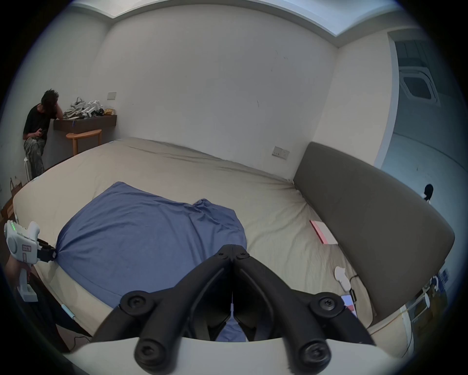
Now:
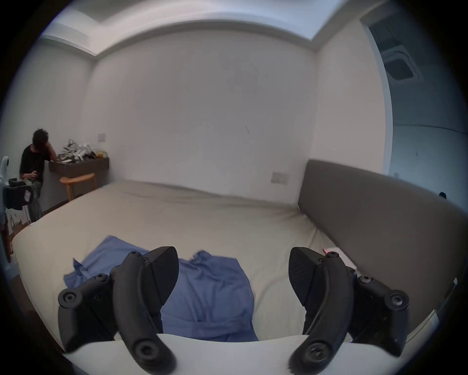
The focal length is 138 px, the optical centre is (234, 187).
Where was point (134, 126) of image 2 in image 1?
[147, 86]
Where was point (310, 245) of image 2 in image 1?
[299, 214]
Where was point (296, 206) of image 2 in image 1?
[291, 182]
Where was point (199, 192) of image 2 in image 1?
[202, 154]
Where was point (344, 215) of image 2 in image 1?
[333, 195]
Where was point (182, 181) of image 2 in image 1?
[188, 142]
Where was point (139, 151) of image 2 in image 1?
[149, 110]
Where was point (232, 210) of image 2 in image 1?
[232, 173]
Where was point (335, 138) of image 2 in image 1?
[338, 126]
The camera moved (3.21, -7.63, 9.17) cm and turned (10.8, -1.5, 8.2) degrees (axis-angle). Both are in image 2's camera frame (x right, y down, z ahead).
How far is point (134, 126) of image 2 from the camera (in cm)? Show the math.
In image 1: (147, 86)
Lens distortion: too large to triangulate
Depth ≈ 114.6 cm
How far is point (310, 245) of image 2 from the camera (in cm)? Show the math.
In image 1: (299, 214)
Lens distortion: too large to triangulate
Depth ≈ 70.3 cm
